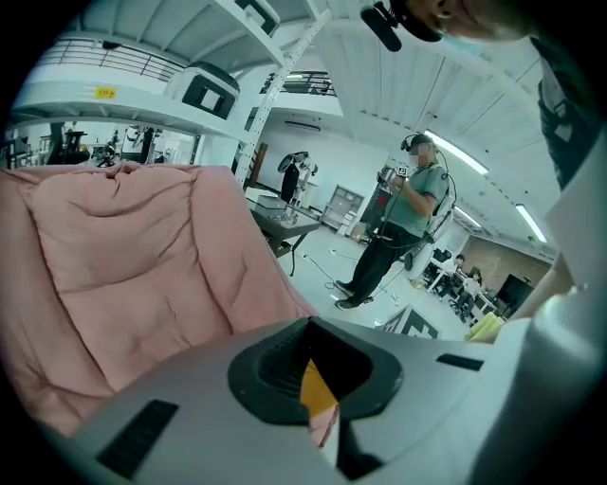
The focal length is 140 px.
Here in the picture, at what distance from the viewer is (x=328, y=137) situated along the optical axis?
11.157ft

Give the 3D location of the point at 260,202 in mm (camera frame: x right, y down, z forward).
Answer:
(-333, -302, 996)

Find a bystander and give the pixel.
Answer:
(398, 226)

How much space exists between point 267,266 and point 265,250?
0.046 m

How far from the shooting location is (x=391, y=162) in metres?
3.483

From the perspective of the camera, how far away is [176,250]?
0.896 ft

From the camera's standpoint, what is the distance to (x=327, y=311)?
126.5 centimetres

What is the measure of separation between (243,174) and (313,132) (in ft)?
13.259

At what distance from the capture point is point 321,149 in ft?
11.719

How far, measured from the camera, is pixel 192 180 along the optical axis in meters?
0.297

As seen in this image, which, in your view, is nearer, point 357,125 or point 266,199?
point 266,199

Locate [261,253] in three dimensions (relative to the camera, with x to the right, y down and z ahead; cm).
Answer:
(-12.3, 2.7, 38.3)

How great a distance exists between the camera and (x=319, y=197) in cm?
397.7

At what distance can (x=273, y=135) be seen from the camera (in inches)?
148.23

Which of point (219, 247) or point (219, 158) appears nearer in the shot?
point (219, 247)

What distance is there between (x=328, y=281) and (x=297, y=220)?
100.8 cm

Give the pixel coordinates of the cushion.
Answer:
(317, 388)

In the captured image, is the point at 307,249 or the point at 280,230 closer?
the point at 280,230

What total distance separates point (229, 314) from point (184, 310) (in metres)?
0.123
